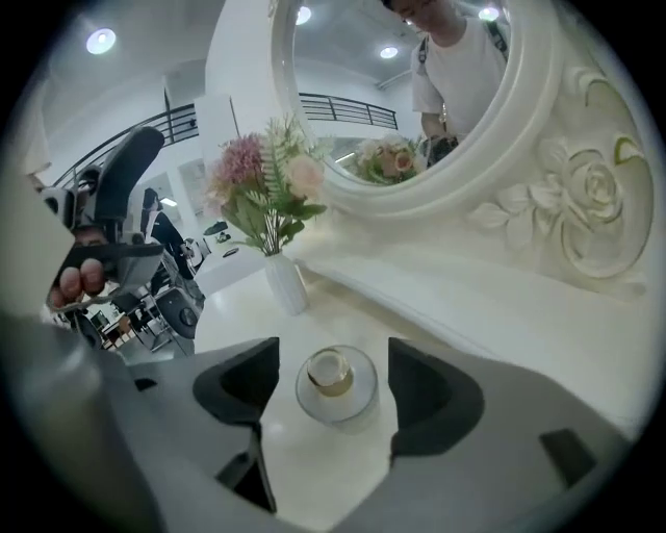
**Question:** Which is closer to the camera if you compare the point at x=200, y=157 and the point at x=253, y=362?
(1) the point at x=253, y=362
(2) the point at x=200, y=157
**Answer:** (1) the point at x=253, y=362

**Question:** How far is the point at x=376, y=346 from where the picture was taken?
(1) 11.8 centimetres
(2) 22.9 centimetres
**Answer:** (2) 22.9 centimetres

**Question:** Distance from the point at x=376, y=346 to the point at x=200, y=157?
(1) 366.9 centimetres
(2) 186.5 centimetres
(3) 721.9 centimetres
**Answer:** (1) 366.9 centimetres

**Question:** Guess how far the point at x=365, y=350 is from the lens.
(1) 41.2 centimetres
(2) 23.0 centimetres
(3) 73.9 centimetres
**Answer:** (2) 23.0 centimetres

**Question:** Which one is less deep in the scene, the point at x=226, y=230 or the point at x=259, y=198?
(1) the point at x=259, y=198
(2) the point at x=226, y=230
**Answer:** (1) the point at x=259, y=198

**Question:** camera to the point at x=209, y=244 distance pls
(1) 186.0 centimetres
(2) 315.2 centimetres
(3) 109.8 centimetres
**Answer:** (1) 186.0 centimetres

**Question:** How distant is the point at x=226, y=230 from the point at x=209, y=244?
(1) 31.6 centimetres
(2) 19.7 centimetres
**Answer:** (1) 31.6 centimetres

